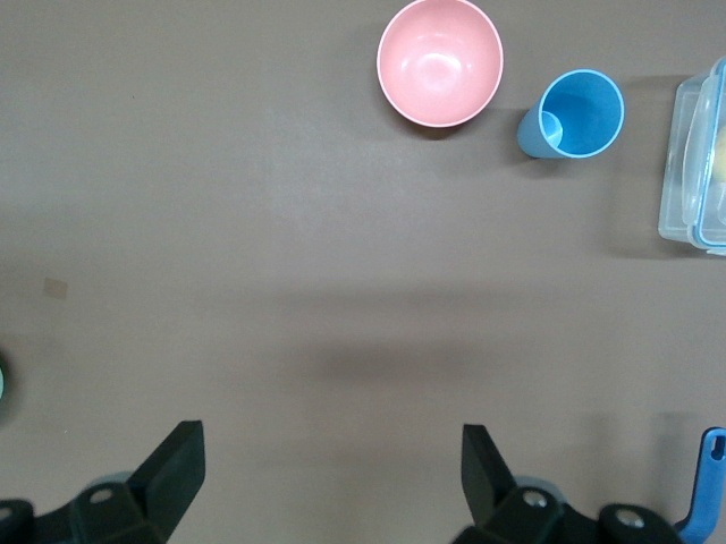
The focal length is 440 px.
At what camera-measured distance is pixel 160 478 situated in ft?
0.385

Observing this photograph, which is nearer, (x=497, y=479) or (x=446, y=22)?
(x=497, y=479)

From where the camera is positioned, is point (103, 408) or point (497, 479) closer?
point (497, 479)

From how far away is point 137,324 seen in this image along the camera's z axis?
55.7cm

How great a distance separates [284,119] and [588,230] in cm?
39.5

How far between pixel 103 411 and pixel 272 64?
0.494 meters

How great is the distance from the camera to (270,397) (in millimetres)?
568

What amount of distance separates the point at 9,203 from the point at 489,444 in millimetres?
644

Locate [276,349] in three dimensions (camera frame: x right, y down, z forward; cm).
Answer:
(-11.4, 9.7, 56.0)

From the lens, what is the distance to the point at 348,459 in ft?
1.900

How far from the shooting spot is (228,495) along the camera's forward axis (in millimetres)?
588

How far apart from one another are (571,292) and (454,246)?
159 millimetres

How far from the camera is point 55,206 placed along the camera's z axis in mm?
539

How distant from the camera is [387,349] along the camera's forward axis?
559mm

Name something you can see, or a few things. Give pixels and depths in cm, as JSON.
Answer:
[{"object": "table", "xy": [329, 472], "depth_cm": 58.2}]

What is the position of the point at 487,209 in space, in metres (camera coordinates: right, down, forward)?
(0.148, -0.079, 0.536)

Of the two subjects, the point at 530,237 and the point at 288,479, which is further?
the point at 288,479

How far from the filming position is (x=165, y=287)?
1.808 feet
